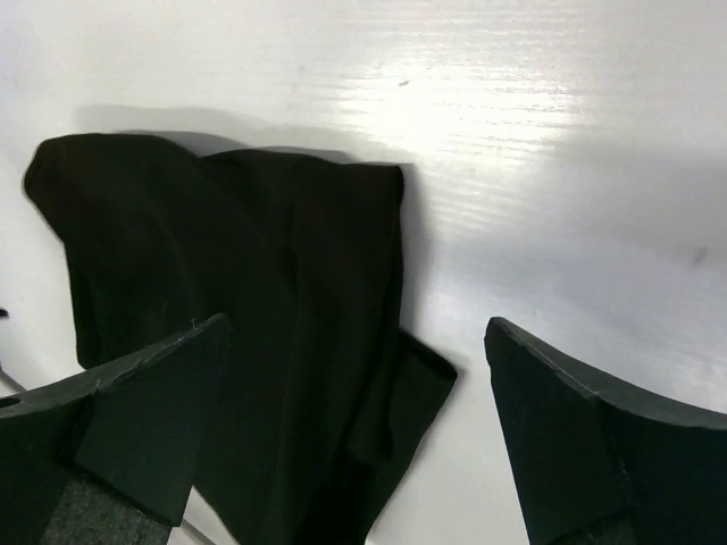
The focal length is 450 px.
Q: Which has the lower depth value, point (x=361, y=181) or point (x=182, y=204)?
A: Point (x=361, y=181)
Q: Point (x=161, y=103) and point (x=350, y=290): which of them is farther from the lens?
A: Point (x=161, y=103)
Q: Checking: how far is point (x=34, y=326) from my camera right now?
A: Around 55.3 cm
Q: For this image, is point (x=553, y=93) less than 10 cm away from the camera?
A: Nope
Q: How far is point (x=553, y=93) from point (x=161, y=103)?
A: Around 24.3 cm
